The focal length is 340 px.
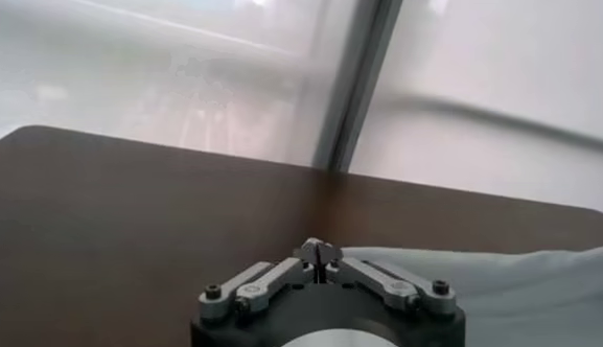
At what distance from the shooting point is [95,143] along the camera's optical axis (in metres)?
0.503

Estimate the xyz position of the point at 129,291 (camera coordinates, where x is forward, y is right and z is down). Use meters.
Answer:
(0.297, -0.149, 0.101)

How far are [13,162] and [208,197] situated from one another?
234mm

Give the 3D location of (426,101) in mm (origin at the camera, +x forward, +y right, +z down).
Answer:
(844, 310, -177)

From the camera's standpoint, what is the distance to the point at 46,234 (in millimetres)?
329

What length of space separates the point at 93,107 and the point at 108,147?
23.7 cm

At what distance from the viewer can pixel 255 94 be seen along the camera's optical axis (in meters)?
0.749

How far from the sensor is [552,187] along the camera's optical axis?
1.027m

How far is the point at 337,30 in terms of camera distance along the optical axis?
0.733 metres

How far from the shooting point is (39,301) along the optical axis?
0.267 m

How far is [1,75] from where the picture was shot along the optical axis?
61.4 centimetres

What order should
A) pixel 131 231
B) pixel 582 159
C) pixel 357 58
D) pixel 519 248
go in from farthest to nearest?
pixel 582 159
pixel 357 58
pixel 519 248
pixel 131 231

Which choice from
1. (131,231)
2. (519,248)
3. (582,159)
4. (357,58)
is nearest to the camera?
(131,231)

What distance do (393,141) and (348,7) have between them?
1.096 feet

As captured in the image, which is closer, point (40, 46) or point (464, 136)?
point (40, 46)

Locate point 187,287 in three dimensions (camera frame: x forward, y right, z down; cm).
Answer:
(31.6, -10.4, 10.5)

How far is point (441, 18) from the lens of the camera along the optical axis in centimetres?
76.6

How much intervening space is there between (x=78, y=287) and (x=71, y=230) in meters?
0.080

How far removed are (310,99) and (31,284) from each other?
61.5 cm

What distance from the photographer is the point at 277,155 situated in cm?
81.1

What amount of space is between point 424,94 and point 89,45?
725 millimetres

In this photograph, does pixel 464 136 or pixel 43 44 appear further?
pixel 464 136

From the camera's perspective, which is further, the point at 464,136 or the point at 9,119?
the point at 464,136
